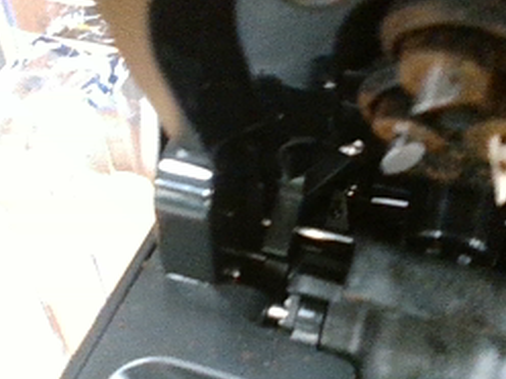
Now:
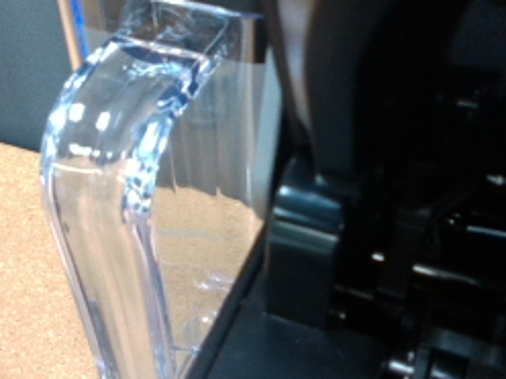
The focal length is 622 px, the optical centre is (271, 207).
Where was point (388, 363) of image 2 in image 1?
[268, 309]
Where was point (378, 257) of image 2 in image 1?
[266, 223]
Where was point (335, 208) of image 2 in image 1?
[207, 177]
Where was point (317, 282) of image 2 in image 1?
[199, 241]
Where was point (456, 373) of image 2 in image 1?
[318, 313]
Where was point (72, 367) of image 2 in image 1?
[46, 356]
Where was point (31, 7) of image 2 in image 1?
out of view
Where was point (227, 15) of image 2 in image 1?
hidden
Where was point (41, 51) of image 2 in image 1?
hidden
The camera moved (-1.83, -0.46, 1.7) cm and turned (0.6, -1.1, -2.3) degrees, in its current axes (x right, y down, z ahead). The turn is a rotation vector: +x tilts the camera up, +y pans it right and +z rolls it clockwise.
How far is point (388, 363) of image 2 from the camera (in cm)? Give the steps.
In image 1: (268, 309)
Lens distortion: small
Corrected for the turn = (268, 309) rotated by (-0.6, 1.1, 2.3) degrees = (276, 316)
Disparity in x = 276 - 388 = -112 px
Pixels from centre = 276 - 271 = 5 px
Depth = (focal length * move right - pixels from centre * move ahead) / disparity = (622 * (-1.83) - 5 * 1.7) / (-112) = (-1138.26 - 8.5) / (-112) = -1146.76 / (-112) = 10.2 cm
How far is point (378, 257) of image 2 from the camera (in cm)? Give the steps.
In image 1: (266, 223)
Lens distortion: small
Corrected for the turn = (266, 223) rotated by (-0.6, 1.1, 2.3) degrees = (277, 230)
Disparity in x = 277 - 378 = -101 px
Pixels from centre = 277 - 271 = 6 px
Depth = (focal length * move right - pixels from centre * move ahead) / disparity = (622 * (-1.83) - 6 * 1.7) / (-101) = (-1138.26 - 10.2) / (-101) = -1148.46 / (-101) = 11.4 cm
